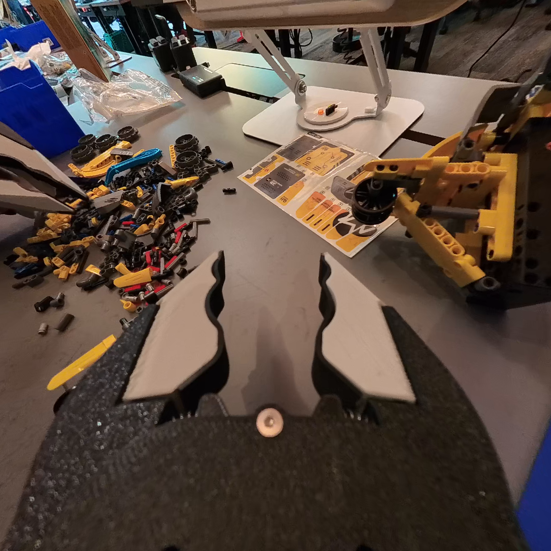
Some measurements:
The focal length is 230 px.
If I drew a straight line from the grey table at pixel (268, 226) to the spot at pixel (268, 72), how long would it be? approx. 45.2 centimeters
The spot at pixel (238, 219) and the spot at pixel (333, 168): distance? approx. 12.9 centimeters
From the camera's point of view, how much farther is the grey table at pixel (268, 226) than the spot at pixel (97, 366)? approx. 17.8 centimeters
Compare the depth of the spot at pixel (238, 219) and the spot at pixel (543, 504); which is closer to the camera? the spot at pixel (543, 504)
Please estimate how far the spot at pixel (97, 366) lies from the spot at pixel (160, 11). approx. 388.1 centimeters
Looking at this photo, what's the depth of the spot at pixel (333, 168)? approx. 27.5 centimeters
